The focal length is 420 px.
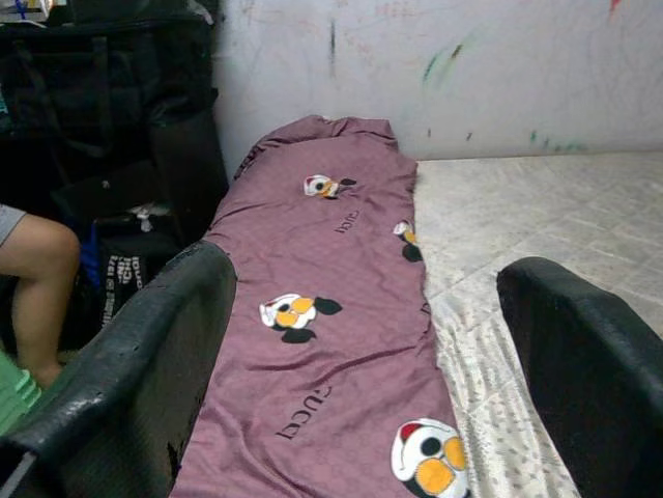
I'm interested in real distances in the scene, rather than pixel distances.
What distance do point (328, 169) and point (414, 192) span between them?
0.239 meters

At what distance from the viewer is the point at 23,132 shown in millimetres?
1007

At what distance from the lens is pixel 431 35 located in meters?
1.174

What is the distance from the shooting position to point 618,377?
6.3 cm

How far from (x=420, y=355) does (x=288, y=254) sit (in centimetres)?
36.8

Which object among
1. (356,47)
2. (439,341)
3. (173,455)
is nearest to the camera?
(173,455)

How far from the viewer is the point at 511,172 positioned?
3.876 ft

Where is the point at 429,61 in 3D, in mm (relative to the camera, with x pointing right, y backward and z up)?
(278, -1207, 529)

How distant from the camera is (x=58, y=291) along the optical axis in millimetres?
982

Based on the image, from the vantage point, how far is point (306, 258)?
84.1 cm

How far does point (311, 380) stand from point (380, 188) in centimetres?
61.3

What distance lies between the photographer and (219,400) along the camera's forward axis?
545mm

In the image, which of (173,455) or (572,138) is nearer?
(173,455)

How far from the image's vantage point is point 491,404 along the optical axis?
539mm

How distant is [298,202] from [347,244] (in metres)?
0.234

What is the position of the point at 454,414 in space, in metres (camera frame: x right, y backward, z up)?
(0.153, -0.530, -0.213)

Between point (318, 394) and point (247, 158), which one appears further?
point (247, 158)

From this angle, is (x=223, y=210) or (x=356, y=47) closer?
(x=223, y=210)

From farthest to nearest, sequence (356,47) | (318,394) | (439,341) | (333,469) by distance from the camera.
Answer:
1. (356,47)
2. (439,341)
3. (318,394)
4. (333,469)

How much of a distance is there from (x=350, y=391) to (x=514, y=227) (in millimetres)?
574

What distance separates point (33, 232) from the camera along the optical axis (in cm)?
91.2

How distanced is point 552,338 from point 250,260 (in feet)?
2.654

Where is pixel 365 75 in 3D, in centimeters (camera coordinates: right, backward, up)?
(9.6, -124.2, 50.3)
